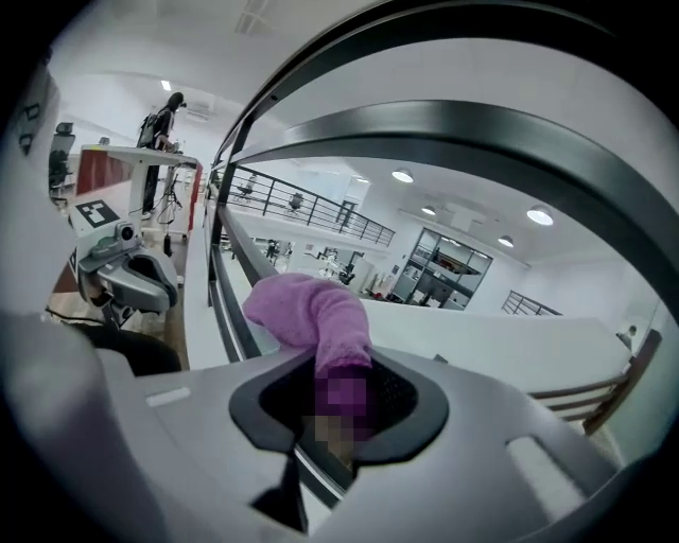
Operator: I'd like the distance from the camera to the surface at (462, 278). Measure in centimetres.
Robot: Around 612.9 centimetres.
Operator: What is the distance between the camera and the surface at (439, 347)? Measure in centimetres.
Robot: It's roughly 128.1 centimetres from the lens.
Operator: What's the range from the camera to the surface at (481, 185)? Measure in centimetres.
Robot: The depth is 352.0 centimetres.
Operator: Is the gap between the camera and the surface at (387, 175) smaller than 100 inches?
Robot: no
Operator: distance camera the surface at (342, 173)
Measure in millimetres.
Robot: Maybe 6106 millimetres.
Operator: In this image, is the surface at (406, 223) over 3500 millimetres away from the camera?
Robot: yes
